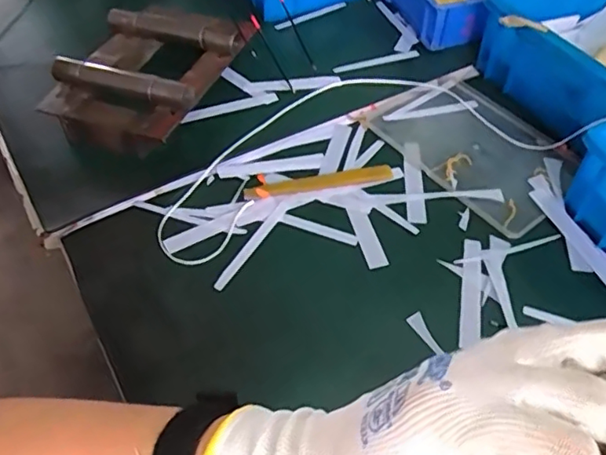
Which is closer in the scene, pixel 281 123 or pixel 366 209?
pixel 366 209

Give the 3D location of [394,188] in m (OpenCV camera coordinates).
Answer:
(0.080, -0.034, 0.500)

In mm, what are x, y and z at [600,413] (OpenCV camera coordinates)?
(92, 58, 178)

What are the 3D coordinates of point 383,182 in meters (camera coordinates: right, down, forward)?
(0.071, -0.040, 0.505)

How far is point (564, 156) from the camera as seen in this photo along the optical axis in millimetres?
525

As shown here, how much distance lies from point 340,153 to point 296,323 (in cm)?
17.6

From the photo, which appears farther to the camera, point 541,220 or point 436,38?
point 436,38

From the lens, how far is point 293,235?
465 mm

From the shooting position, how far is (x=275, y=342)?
16.78 inches

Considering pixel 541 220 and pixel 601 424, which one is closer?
pixel 601 424

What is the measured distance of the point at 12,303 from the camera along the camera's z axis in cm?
135.9

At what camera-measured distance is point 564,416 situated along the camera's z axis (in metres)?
0.18

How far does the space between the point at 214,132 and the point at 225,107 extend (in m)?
0.04

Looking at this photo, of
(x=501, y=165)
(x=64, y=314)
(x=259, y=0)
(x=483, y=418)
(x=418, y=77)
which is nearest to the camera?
(x=483, y=418)

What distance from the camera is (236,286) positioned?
43.7 cm

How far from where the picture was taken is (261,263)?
17.75 inches

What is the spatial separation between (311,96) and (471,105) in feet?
0.52

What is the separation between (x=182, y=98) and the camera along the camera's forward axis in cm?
49.8

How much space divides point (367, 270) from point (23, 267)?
1159 mm

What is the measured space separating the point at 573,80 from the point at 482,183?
0.12 metres

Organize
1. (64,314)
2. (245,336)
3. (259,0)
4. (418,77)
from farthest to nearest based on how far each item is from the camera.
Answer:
(64,314), (259,0), (418,77), (245,336)

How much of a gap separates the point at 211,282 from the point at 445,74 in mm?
340

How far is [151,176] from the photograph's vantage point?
1.657 ft
